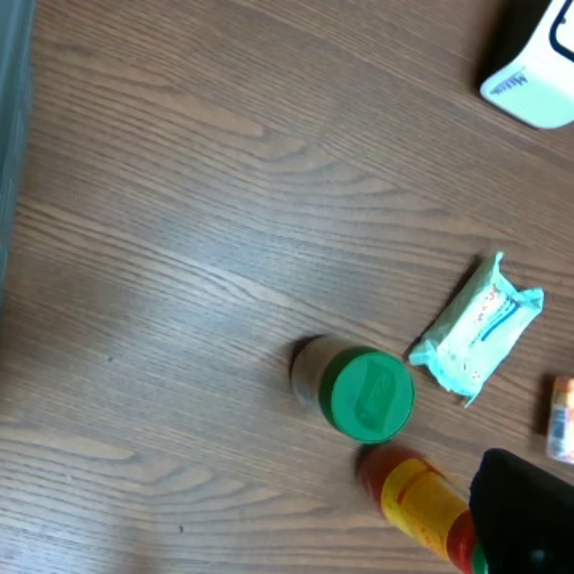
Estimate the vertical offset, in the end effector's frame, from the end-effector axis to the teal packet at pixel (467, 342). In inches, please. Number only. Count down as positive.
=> 6.4
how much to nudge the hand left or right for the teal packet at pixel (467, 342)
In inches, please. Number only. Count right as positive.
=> 8.2
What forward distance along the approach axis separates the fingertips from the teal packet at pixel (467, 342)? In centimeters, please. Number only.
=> 30.7
